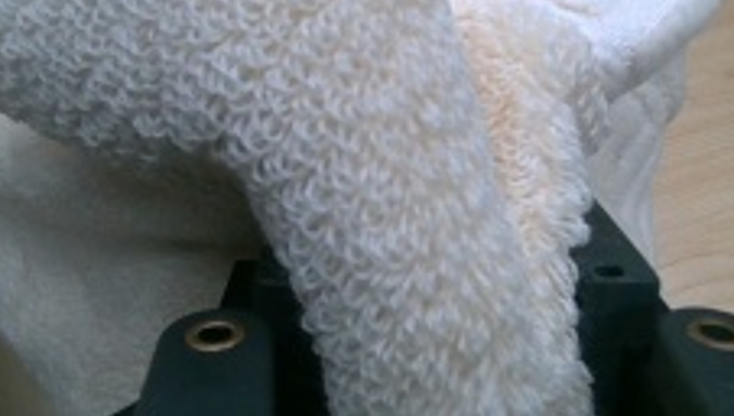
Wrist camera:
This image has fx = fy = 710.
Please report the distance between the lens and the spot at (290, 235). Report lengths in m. 0.073 metres
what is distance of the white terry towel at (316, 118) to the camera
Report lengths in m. 0.070 metres
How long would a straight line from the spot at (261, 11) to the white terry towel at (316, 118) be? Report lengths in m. 0.012 metres
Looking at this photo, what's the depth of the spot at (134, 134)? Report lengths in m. 0.074 metres
